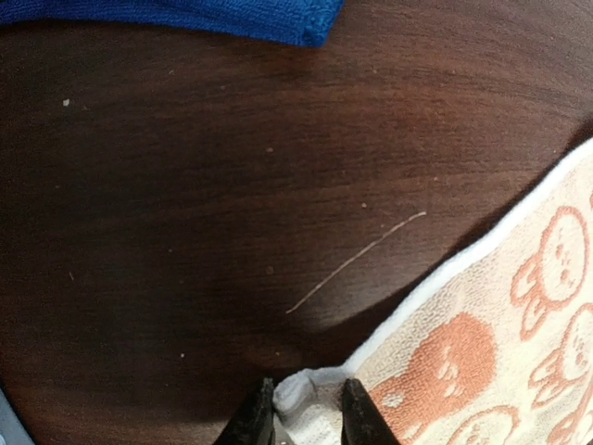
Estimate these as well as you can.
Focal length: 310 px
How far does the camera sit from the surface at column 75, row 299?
roughly 82 millimetres
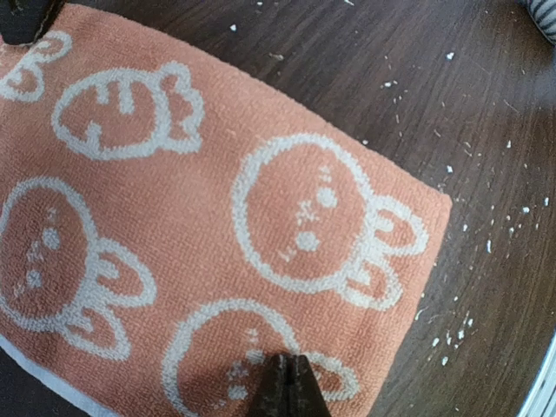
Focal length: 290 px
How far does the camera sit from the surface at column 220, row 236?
roughly 90 millimetres
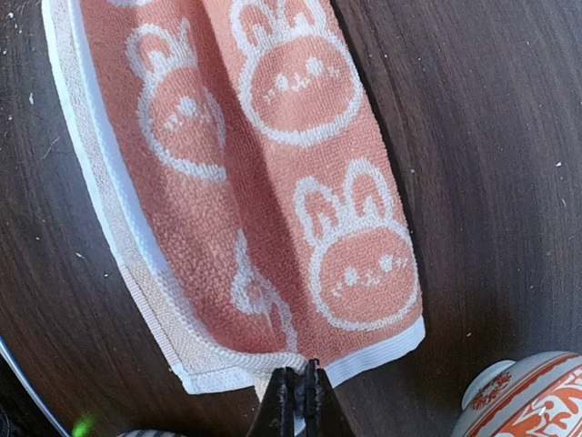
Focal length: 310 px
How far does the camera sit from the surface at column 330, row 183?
roughly 124 millimetres
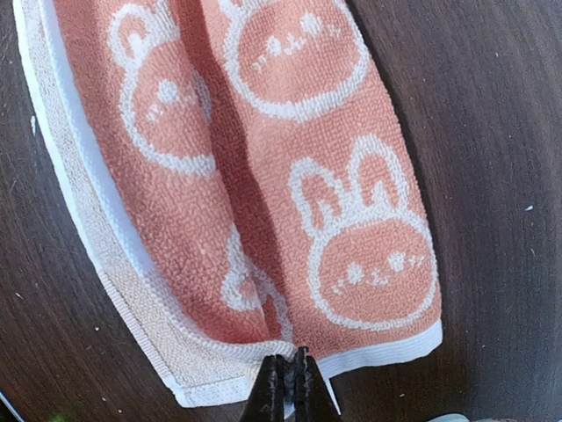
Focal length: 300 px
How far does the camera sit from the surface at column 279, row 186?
roughly 102 millimetres
